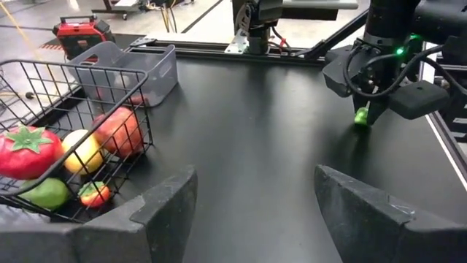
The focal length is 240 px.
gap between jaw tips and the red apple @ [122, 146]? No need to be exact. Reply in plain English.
It measures 30 cm.

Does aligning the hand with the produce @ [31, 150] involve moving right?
No

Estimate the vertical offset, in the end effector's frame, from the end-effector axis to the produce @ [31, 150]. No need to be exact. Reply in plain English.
It's 6 cm down.

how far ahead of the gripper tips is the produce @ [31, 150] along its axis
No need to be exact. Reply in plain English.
Around 17 cm to go.

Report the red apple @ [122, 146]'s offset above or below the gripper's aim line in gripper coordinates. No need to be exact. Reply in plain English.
Go 8 cm down.

